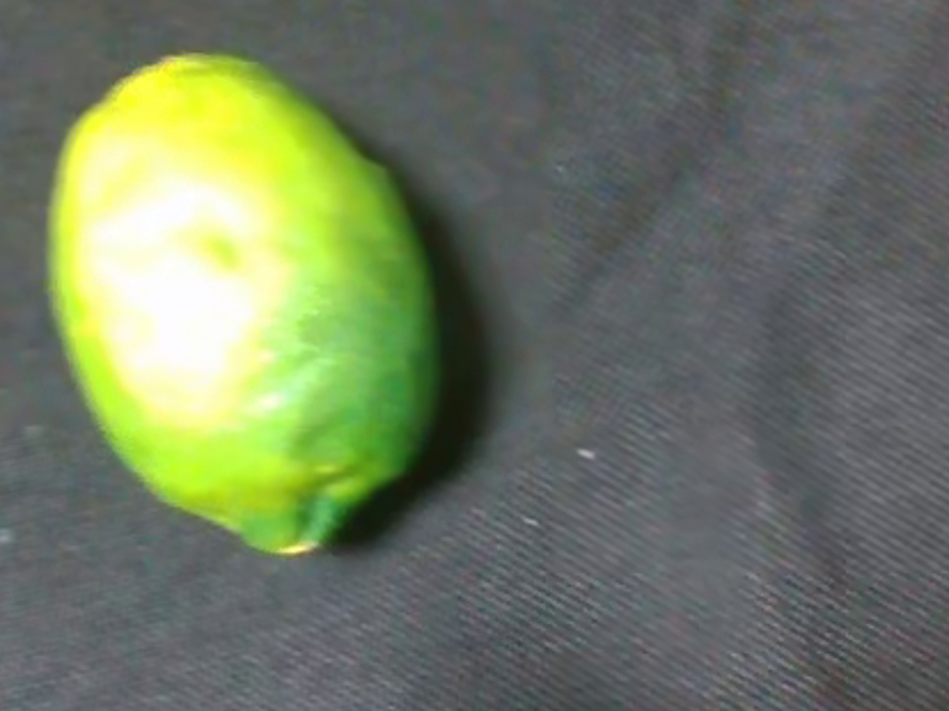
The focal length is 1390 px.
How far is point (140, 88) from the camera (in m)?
0.23
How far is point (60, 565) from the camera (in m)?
0.27
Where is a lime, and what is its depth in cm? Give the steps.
Pixel: (239, 285)
Edges: (72, 133), (407, 469)
Apparent size = sqrt((407 - 72)^2 + (469 - 133)^2) = 474 px
Physical size: about 8.0 cm
Distance = focal length * physical size / apparent size = 1390 * 8.0 / 474 = 23.5 cm
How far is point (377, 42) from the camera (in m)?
0.28
